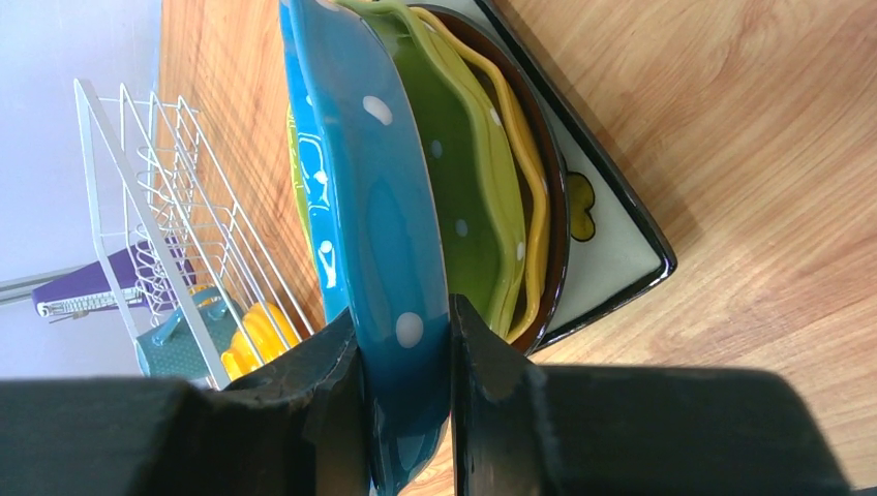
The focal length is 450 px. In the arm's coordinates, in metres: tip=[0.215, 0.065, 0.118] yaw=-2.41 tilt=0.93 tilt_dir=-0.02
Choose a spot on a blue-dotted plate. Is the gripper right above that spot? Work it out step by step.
Blue-dotted plate: at (388, 253)
Going straight down, the gripper lands at: (574, 236)
Offset right in the picture ≈ 0.027 m, after correcting for the viewing angle (in raw pixels, the point is left of the landing spot)
Offset up in the picture ≈ 0.029 m, after correcting for the viewing angle (in raw pixels, the point is below the landing spot)
Picture right, in the arm's axes = (cos(yaw), sin(yaw)) = (cos(-2.41), sin(-2.41)) = (-0.744, -0.668)
Picture up, in the arm's axes = (-sin(yaw), cos(yaw)) = (0.668, -0.744)
Move = offset right · picture right + offset up · picture up = 0.027 · (-0.744, -0.668) + 0.029 · (0.668, -0.744) = (-0.001, -0.040) m
Goal = tip + move = (0.215, 0.065) + (-0.001, -0.040) = (0.214, 0.025) m
Distance to move = √((-0.001)² + (-0.040)²) = 0.040 m
Lined up (within 0.02 m)? 0.040 ≥ 0.02, so no
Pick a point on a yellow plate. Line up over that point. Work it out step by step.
Yellow plate: at (524, 150)
Going straight down, the gripper lands at: (574, 236)
Offset right in the picture ≈ 0.005 m, after correcting for the viewing angle (in raw pixels, the point is left of the landing spot)
Offset up in the picture ≈ 0.045 m
Picture right, in the arm's axes = (cos(yaw), sin(yaw)) = (cos(-2.41), sin(-2.41)) = (-0.744, -0.668)
Picture up, in the arm's axes = (-sin(yaw), cos(yaw)) = (0.668, -0.744)
Move = offset right · picture right + offset up · picture up = 0.005 · (-0.744, -0.668) + 0.045 · (0.668, -0.744) = (0.026, -0.037) m
Goal = tip + move = (0.215, 0.065) + (0.026, -0.037) = (0.241, 0.028) m
Distance to move = √(0.026² + (-0.037)²) = 0.045 m
Lined up before the move (within 0.02 m)? 0.045 ≥ 0.02, so no
